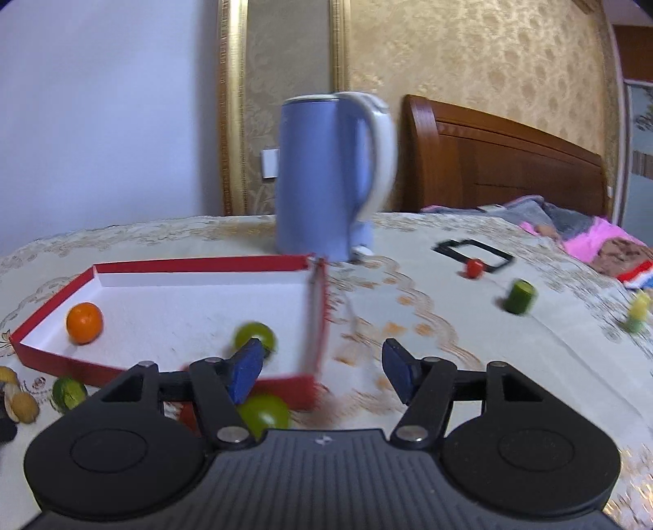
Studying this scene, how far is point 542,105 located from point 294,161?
1638 millimetres

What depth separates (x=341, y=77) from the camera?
82.8 centimetres

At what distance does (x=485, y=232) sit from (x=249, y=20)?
0.910m

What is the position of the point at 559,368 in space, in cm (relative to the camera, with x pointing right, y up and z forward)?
(21.1, -8.6, 20.2)

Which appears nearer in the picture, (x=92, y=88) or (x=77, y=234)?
(x=77, y=234)

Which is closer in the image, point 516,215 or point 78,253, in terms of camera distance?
point 78,253

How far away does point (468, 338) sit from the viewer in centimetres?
25.7

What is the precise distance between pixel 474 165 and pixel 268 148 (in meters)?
0.773

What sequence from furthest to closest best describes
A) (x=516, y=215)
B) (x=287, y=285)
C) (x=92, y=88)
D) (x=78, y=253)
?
(x=516, y=215) > (x=92, y=88) > (x=78, y=253) > (x=287, y=285)

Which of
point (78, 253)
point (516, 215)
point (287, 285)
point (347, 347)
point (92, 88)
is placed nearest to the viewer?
point (347, 347)

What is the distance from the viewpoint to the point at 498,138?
105.5 cm

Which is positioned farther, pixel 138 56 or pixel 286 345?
pixel 138 56

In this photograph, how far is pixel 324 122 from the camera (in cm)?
35.6

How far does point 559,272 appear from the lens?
38.1 cm

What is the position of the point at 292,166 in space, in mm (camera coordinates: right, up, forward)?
(-40, 141, 388)

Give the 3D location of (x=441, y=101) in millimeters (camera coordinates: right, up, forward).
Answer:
(468, 674, 1005)

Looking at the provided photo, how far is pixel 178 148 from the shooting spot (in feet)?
2.826

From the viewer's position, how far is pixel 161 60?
2.379ft

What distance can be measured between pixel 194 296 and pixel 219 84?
0.732 metres

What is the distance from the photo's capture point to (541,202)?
1140 millimetres

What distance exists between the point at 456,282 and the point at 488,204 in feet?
3.046

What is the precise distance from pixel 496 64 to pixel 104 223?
5.799 ft

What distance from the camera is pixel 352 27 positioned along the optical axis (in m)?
0.813
